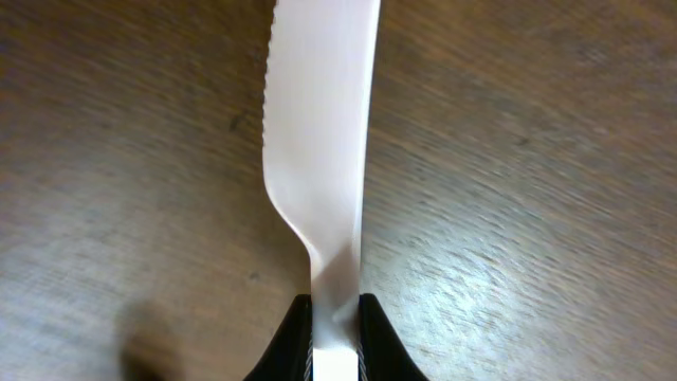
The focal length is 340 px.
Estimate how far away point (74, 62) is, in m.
0.071
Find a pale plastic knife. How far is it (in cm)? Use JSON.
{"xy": [323, 38], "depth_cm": 6.8}
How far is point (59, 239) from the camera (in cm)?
9.3
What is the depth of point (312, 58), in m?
0.069
